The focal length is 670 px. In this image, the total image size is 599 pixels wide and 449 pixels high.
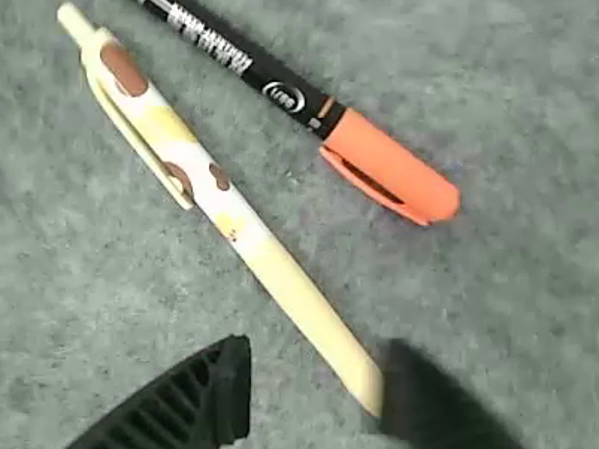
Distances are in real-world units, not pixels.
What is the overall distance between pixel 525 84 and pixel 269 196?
0.082m

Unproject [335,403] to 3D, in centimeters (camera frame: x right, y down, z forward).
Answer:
(1.1, 5.3, 19.7)

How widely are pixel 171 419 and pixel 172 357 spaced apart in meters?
0.086

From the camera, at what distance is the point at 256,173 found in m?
0.189

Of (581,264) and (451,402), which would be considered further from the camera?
(581,264)

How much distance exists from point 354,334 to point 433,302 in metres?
0.026

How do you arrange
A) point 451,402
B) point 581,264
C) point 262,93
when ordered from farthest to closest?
1. point 581,264
2. point 262,93
3. point 451,402

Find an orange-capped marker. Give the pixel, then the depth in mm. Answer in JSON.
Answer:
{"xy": [220, 48], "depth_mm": 177}

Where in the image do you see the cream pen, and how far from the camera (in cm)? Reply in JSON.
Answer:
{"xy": [206, 182], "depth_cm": 17.8}

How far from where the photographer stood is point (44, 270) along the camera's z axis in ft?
0.600

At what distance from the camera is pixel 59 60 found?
18.0 centimetres

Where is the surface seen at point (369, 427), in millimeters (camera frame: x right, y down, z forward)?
(21, 61, 199)

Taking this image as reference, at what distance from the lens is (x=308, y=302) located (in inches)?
7.33

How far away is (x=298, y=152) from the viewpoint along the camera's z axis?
0.190 m

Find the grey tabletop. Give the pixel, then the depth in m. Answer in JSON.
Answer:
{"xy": [592, 70], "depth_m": 0.201}

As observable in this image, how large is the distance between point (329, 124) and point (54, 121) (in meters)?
0.073

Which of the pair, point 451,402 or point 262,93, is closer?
point 451,402

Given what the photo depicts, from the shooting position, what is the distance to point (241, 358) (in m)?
0.120

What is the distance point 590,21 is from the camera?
20.0 cm

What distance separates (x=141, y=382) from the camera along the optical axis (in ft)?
0.619
